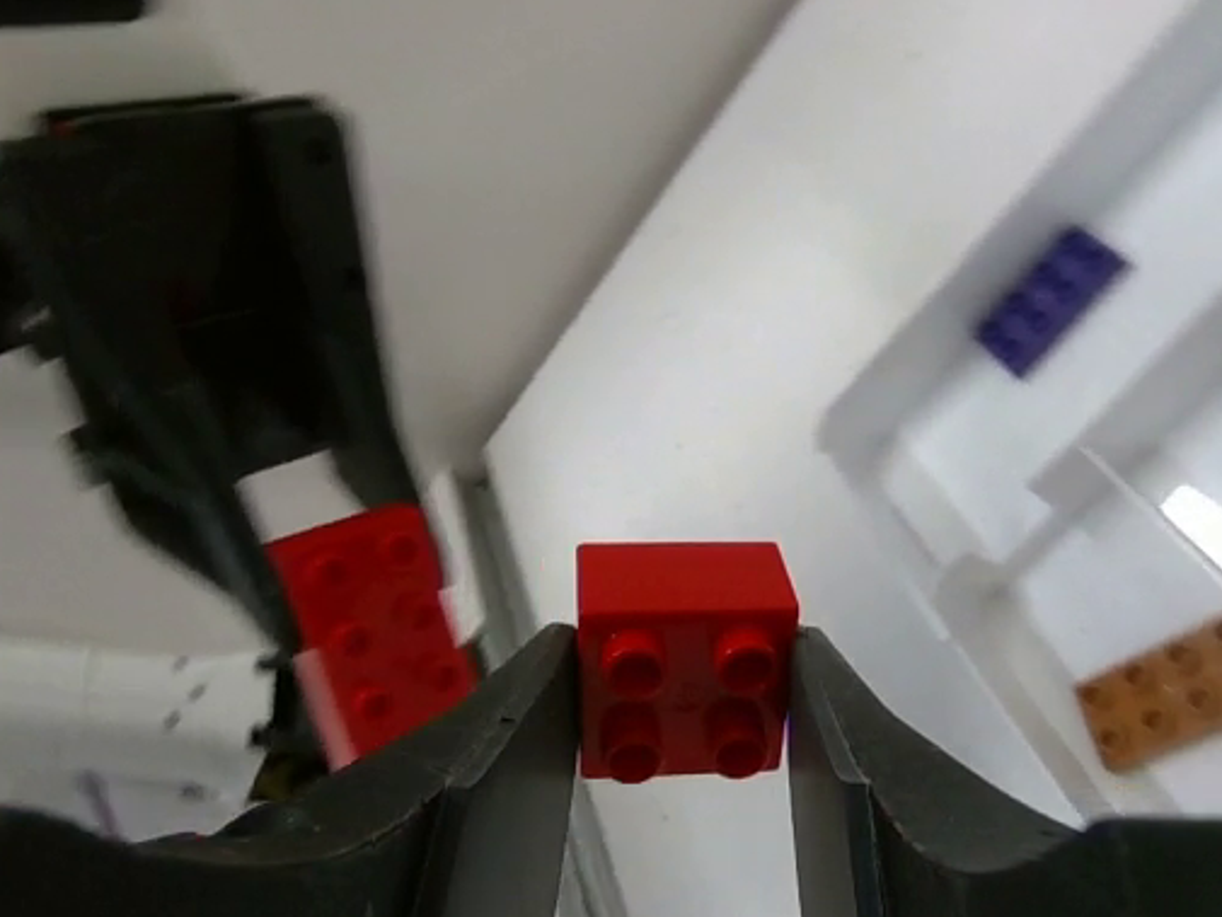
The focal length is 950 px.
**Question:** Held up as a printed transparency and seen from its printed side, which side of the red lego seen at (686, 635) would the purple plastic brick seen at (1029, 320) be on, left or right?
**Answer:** right

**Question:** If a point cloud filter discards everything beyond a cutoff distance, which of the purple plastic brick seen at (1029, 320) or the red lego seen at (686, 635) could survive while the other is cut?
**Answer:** the red lego

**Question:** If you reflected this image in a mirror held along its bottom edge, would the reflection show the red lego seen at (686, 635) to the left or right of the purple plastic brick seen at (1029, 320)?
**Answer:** left

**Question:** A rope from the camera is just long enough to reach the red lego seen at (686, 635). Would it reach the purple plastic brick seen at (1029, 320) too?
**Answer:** no

